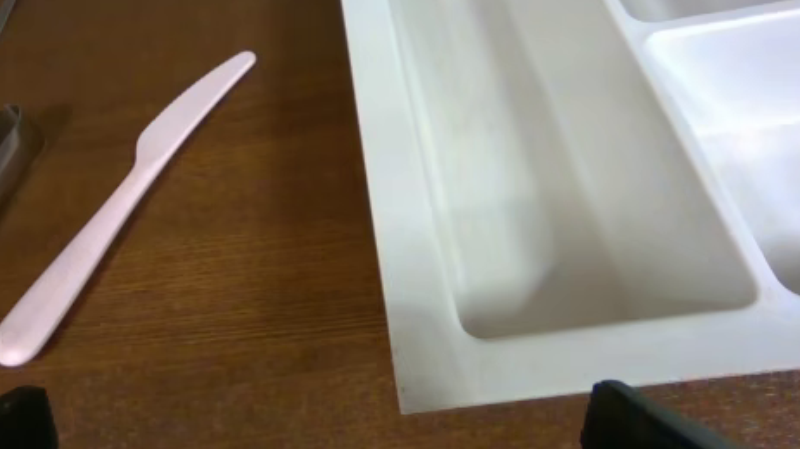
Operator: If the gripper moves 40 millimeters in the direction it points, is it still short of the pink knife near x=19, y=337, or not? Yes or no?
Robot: Yes
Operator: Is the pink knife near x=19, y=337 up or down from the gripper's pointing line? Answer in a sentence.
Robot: Go down.
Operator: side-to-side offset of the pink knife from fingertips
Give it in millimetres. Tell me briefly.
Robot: Maybe 116 millimeters to the left.
